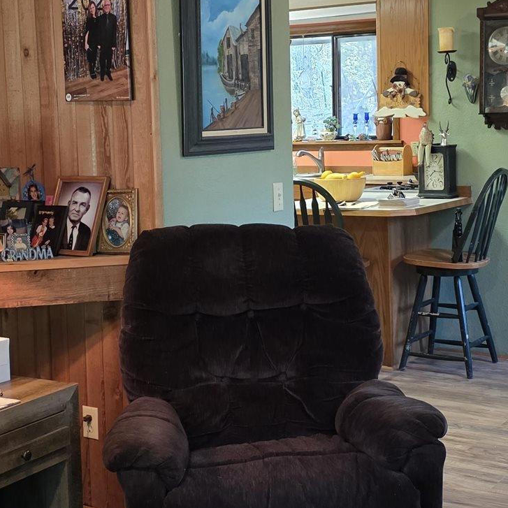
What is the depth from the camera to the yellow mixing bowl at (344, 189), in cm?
622.6
